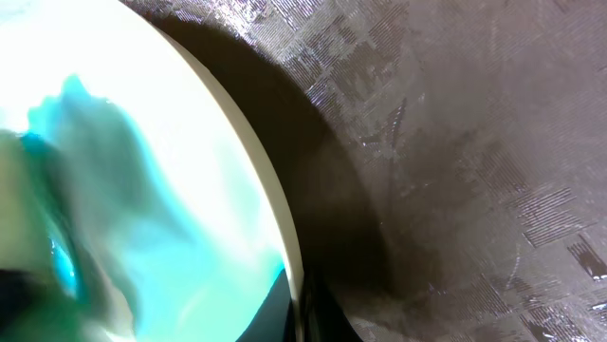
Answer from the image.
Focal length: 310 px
- I'm checking: the surface at (104,310) further than 80 mm from the camera?
- Yes.
- Tell me if the surface at (277,302) is nearer to the camera than 200 mm.
- Yes.
- please estimate depth for the surface at (406,127)
- ~73 mm.
- Let me know the depth of the surface at (321,145).
- ~84 mm.
- Tell me how far it is between the surface at (321,145) and the surface at (202,81).
- ~41 mm.
- Distance of the surface at (202,81) from the lens?
- ~91 mm.
- what's the real distance the surface at (378,163) to the surface at (104,310)
- ~141 mm.
- Tell me how far it is between the surface at (240,30) and the surface at (406,127).
- ~53 mm.
